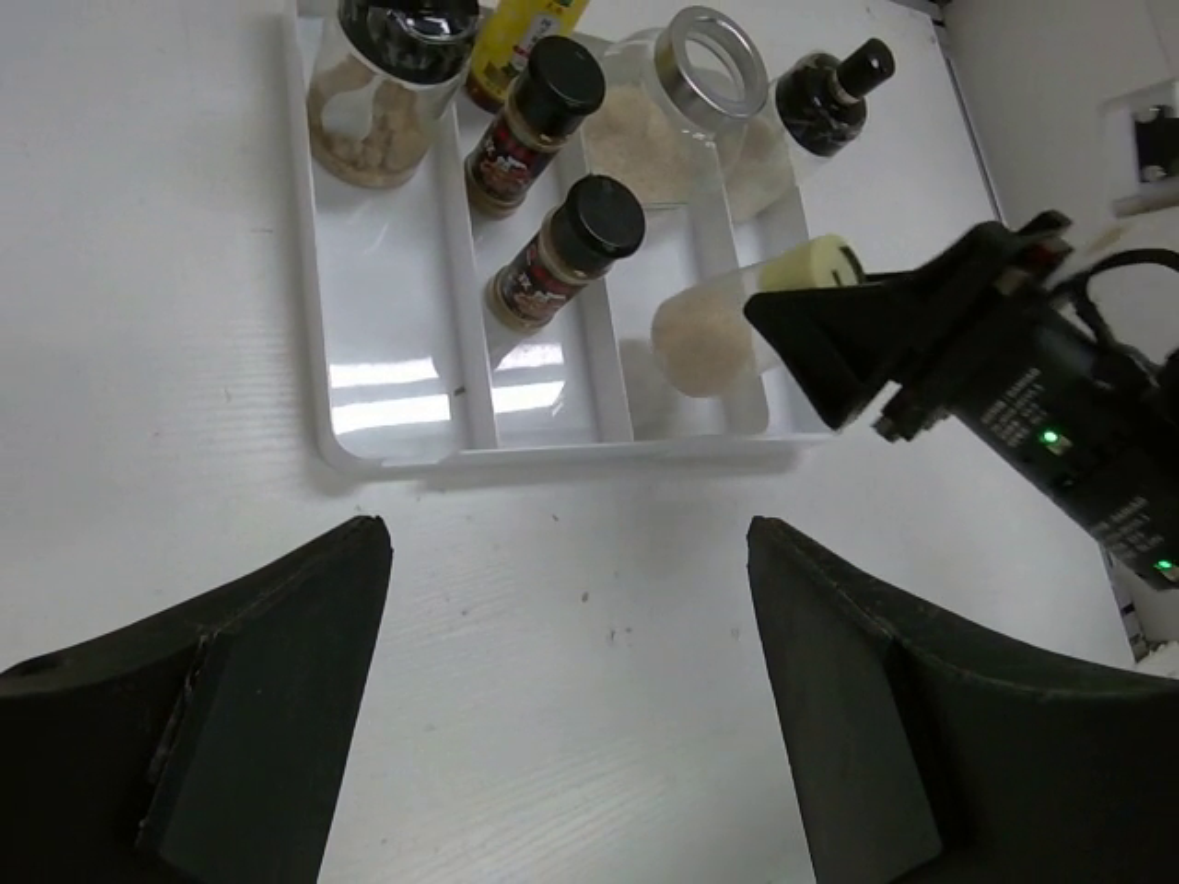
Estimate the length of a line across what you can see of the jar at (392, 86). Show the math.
Physical span ≈ 6.4 cm
Edges: (315, 67), (449, 101)
Span in the image = √((449 - 315)² + (101 - 67)²) = 138 px
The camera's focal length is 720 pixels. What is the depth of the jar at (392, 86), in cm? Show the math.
Distance from the camera = focal length · physical span / span in the image = 720 · 6.4 / 138 = 33.4 cm
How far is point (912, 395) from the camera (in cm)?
29.5
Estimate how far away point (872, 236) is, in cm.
61.1
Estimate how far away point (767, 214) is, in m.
0.533
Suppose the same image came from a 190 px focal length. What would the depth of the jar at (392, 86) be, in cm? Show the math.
Distance from the camera = focal length · physical span / span in the image = 190 · 6.4 / 138 = 8.8 cm
